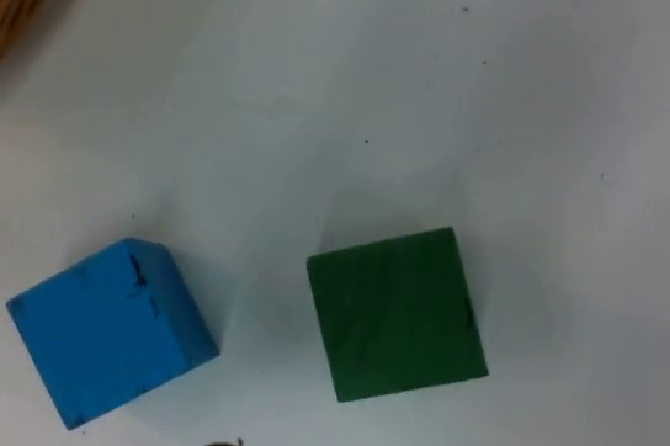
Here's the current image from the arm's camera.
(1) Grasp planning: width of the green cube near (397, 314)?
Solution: roughly 1.9 inches
